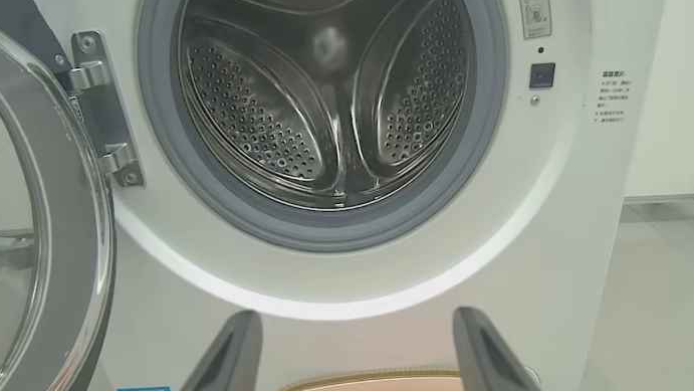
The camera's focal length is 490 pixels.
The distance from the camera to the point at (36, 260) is 0.323 m.
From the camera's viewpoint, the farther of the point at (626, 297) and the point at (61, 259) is the point at (626, 297).
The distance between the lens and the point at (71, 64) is 0.408 m.
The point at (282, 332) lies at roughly 0.519 m from the camera.
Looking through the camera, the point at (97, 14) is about 0.404 m away.
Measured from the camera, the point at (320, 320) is 0.511 m away.
